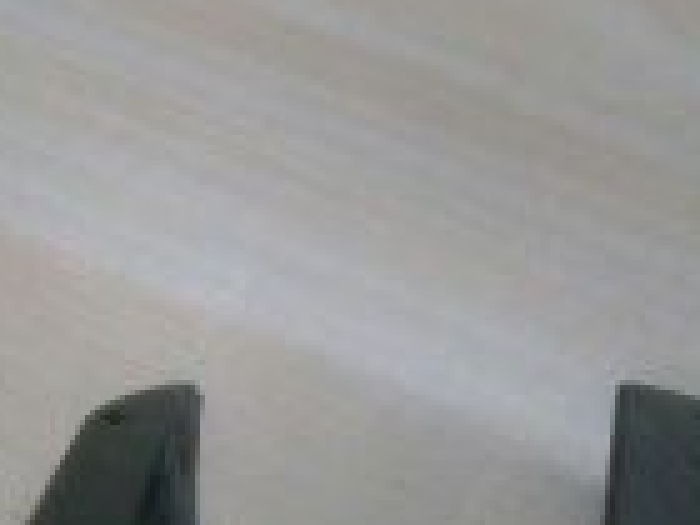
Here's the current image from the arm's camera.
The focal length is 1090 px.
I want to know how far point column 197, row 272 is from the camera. about 14.0 cm
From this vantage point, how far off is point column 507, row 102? about 14.0 cm
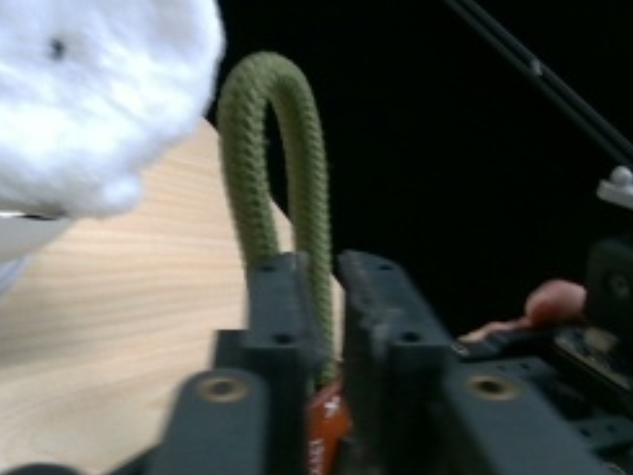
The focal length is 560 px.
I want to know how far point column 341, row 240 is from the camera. about 124.9 cm
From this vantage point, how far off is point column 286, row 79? about 12.3 cm
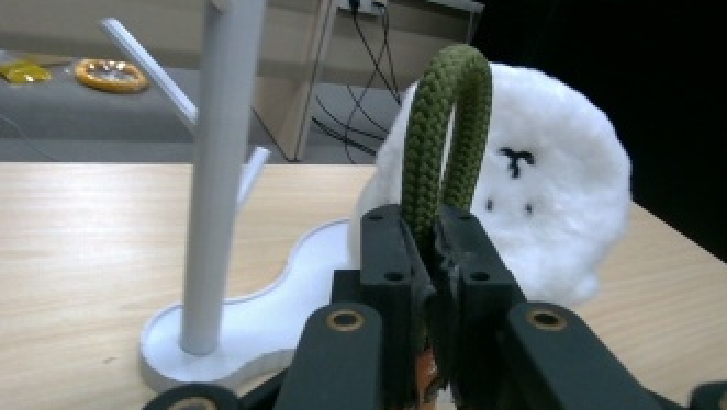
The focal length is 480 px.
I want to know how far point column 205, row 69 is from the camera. about 17.1 cm
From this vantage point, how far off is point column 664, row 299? about 44.1 cm
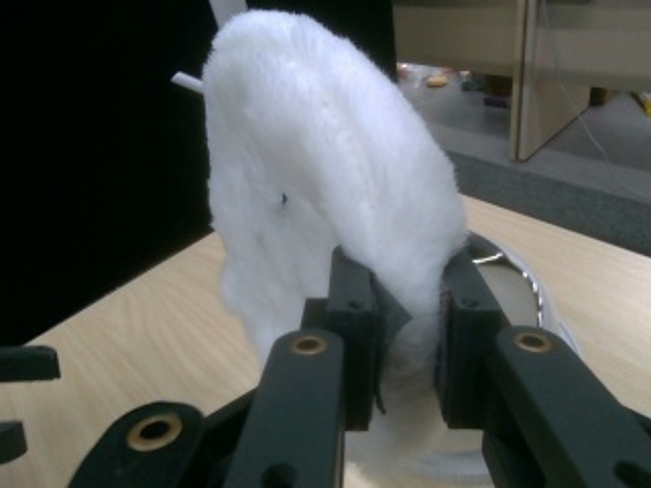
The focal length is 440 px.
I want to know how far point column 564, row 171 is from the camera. about 157.8 cm
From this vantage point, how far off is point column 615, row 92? about 195.1 cm
